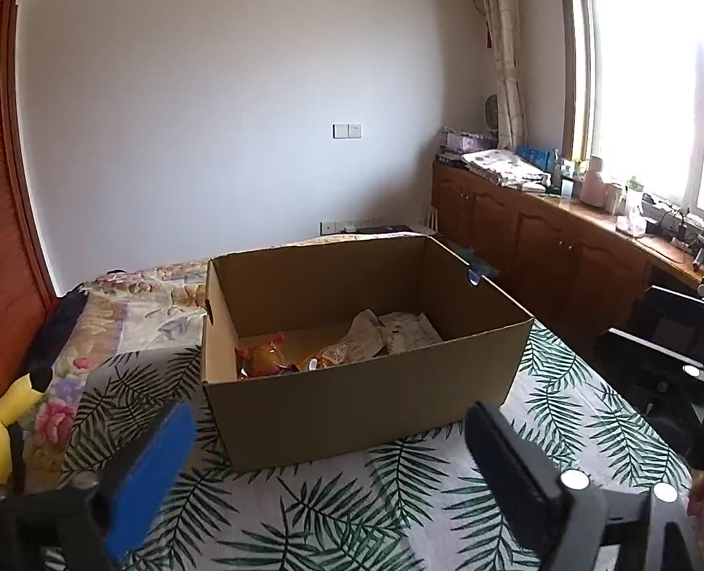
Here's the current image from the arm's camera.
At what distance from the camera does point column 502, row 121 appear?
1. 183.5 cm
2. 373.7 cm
1.
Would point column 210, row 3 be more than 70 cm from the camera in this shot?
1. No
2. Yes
2.
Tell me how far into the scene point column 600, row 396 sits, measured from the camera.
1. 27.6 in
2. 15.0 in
2.
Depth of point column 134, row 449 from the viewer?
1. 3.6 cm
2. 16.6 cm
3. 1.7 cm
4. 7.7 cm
4.
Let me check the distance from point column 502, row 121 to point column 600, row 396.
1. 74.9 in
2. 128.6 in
1.
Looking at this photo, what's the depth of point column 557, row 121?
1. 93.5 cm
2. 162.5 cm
2.
